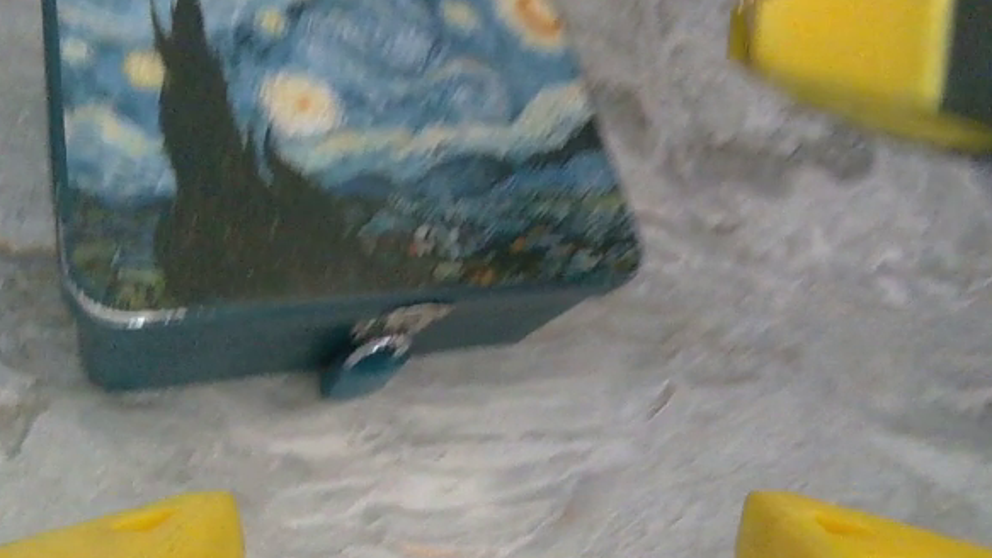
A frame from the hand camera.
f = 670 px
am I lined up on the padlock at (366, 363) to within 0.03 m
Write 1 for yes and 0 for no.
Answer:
0
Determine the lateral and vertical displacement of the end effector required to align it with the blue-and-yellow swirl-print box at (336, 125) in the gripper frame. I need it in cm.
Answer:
Left 4.4 cm / up 2.9 cm.
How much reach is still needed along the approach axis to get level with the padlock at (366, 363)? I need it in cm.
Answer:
11.4 cm.
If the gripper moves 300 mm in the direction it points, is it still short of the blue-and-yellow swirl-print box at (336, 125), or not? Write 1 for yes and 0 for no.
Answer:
0
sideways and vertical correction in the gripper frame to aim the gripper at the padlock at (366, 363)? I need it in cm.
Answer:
Left 3.9 cm / down 4.6 cm.
